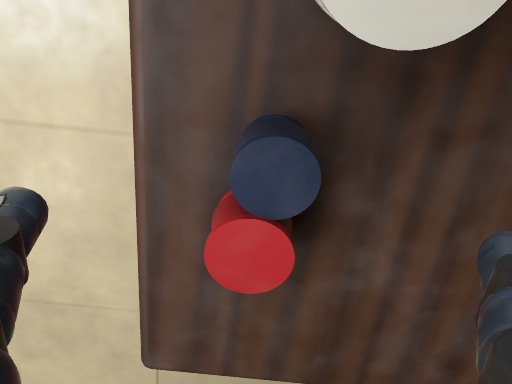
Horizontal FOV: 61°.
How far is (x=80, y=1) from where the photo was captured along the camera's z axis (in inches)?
38.49

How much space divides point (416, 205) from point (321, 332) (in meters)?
0.145

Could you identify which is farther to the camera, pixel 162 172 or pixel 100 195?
pixel 100 195

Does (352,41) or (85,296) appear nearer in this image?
(352,41)

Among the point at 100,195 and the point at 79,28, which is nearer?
the point at 79,28

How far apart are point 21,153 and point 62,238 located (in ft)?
0.895

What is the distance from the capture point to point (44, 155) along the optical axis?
115.4 centimetres

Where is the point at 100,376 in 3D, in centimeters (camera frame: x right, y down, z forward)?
(-55.1, 65.3, 153.6)

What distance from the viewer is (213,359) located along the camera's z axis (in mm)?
409

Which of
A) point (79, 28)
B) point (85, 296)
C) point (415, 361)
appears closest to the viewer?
point (415, 361)

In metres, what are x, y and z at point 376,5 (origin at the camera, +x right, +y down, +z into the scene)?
(0.055, -0.085, 0.197)

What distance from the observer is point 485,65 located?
0.280m

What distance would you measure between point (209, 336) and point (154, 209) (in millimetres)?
137

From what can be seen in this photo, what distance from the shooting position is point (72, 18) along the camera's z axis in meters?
0.995

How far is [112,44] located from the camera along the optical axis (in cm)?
101.8

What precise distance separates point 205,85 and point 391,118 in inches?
5.07

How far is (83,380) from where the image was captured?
1.549 meters

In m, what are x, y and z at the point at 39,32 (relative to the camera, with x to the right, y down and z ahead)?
(-0.505, -0.372, 1.011)

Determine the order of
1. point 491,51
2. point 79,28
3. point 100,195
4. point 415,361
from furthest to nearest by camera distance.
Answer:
point 100,195 > point 79,28 > point 415,361 > point 491,51

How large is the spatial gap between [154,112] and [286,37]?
0.103m

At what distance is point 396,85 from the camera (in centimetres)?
28.7

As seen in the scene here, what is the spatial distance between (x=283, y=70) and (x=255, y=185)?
0.264 ft

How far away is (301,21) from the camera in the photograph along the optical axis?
10.69 inches
